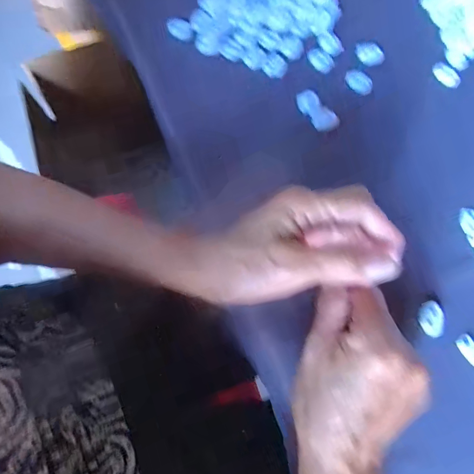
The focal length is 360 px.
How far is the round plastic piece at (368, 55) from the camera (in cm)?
35.5
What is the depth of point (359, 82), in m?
0.339
